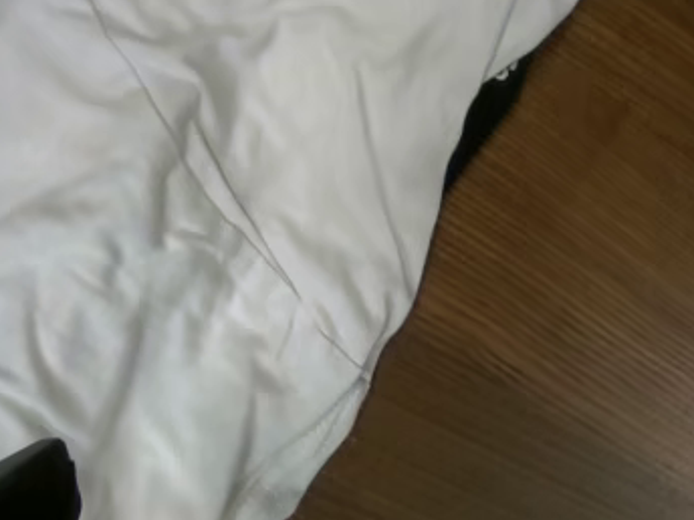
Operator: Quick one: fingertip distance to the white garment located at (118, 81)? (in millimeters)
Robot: 123 millimeters
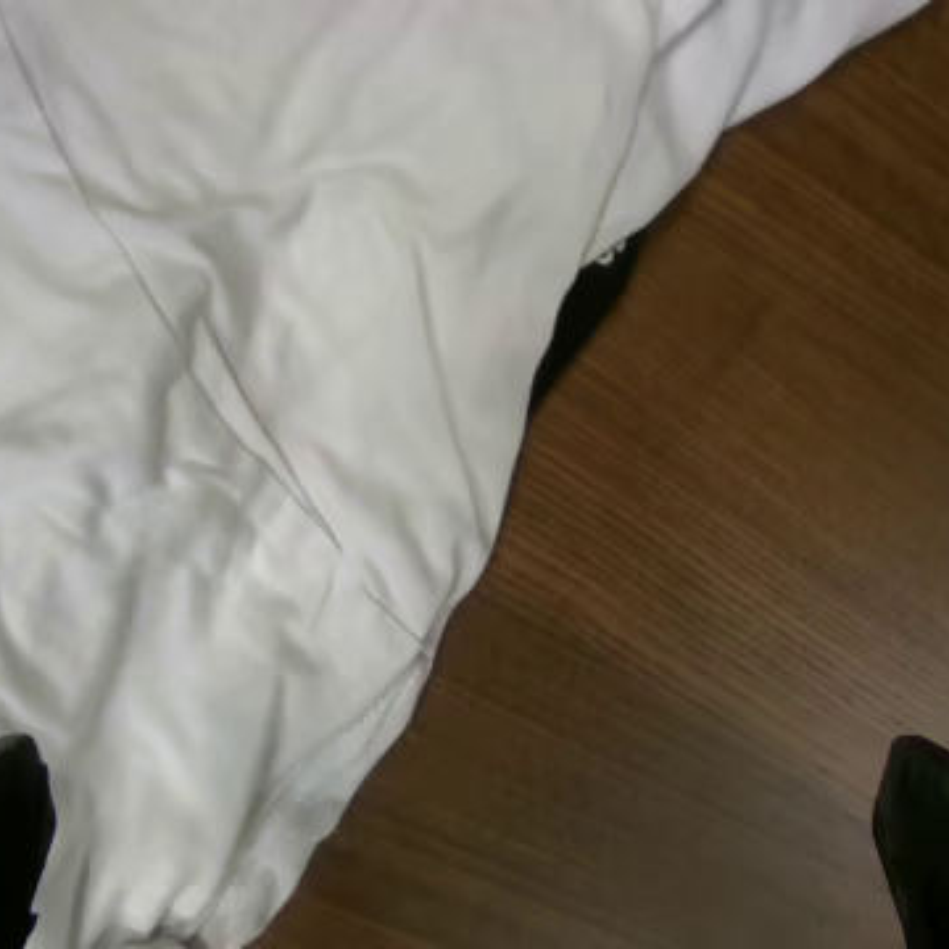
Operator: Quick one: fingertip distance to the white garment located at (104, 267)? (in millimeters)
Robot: 123 millimeters
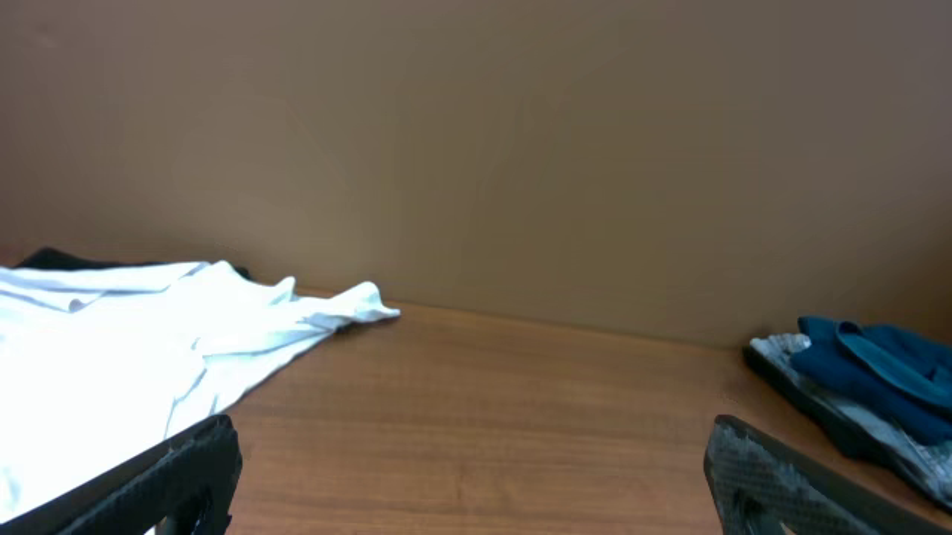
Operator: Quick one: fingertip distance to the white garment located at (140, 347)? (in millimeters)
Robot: 431 millimeters
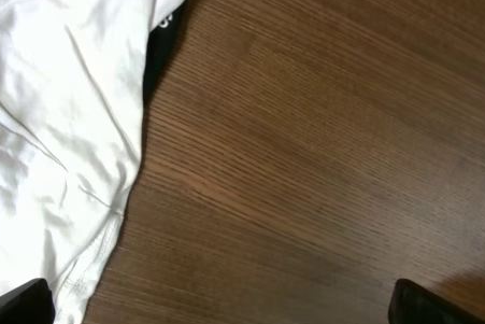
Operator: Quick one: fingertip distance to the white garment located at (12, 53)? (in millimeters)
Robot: 149 millimeters
